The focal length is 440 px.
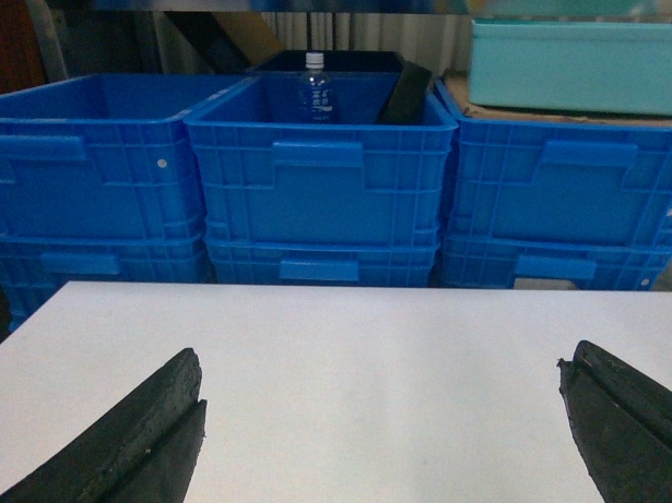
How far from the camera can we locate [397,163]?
51.4 centimetres

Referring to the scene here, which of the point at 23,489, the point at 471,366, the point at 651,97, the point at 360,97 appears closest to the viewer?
the point at 23,489

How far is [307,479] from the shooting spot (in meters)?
0.342

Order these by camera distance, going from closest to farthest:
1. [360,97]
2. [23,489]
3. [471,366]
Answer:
[23,489]
[471,366]
[360,97]

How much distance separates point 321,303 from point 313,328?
0.049m

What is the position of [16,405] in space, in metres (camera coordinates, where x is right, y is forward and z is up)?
(-0.298, 0.415, -0.145)

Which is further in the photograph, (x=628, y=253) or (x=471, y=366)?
(x=628, y=253)

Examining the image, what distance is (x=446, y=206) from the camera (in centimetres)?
59.7

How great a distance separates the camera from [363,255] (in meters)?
0.579

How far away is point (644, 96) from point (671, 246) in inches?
7.85

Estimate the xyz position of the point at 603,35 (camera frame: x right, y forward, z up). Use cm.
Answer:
(32.5, 53.5, 26.4)

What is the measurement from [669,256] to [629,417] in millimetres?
633

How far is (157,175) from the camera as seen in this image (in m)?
0.541

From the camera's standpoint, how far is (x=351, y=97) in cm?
87.1

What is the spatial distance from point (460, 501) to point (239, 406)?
0.680 feet

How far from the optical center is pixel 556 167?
540 mm

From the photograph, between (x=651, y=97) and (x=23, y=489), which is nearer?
(x=23, y=489)

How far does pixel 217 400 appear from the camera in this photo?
41.6cm

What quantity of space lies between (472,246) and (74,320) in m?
0.508

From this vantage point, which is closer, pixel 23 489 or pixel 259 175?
pixel 23 489

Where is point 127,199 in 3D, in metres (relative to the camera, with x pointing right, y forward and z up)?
(-0.258, 0.556, 0.065)

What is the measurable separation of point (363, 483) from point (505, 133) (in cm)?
41.6

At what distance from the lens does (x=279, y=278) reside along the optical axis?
0.605 meters
